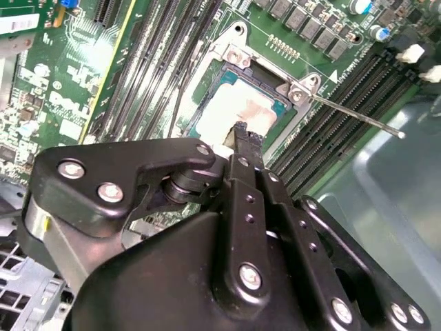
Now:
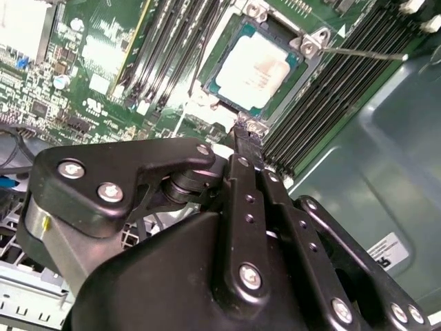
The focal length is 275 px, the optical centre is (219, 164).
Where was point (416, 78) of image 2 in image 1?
[415, 126]
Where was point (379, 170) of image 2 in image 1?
[374, 233]
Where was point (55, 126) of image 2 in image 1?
[25, 171]
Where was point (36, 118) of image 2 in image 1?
[4, 163]
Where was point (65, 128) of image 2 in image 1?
hidden
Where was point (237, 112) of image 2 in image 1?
hidden
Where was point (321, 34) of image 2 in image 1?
[311, 79]
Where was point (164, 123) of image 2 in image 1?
hidden
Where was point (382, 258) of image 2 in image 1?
out of view
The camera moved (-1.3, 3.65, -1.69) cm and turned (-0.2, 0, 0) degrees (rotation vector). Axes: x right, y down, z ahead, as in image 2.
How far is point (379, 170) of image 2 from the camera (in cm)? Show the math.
In image 1: (374, 233)
Lens distortion: small
Corrected for the turn = (374, 233) rotated by (0.2, 0, 0) degrees = (374, 232)
Shift in y = 232 − 170 = 62 px
Pixels from centre = 232 − 164 = 68 px
Depth = (focal length × move down − pixels from centre × move ahead) ÷ shift = (275 × 3.65 − 68 × (-1.69)) ÷ 62 = (1003.75 − (-114.92)) ÷ 62 = 1118.67 ÷ 62 = 18.0 cm
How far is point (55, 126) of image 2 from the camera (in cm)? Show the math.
In image 1: (25, 171)
Lens distortion: small
Corrected for the turn = (25, 171) rotated by (0.2, 0, 0) degrees = (25, 170)
Shift in y = 170 − 126 = 44 px
Pixels from centre = 170 − 164 = 6 px
Depth = (focal length × move down − pixels from centre × move ahead) ÷ shift = (275 × 3.65 − 6 × (-1.69)) ÷ 44 = (1003.75 − (-10.14)) ÷ 44 = 1013.89 ÷ 44 = 23.0 cm
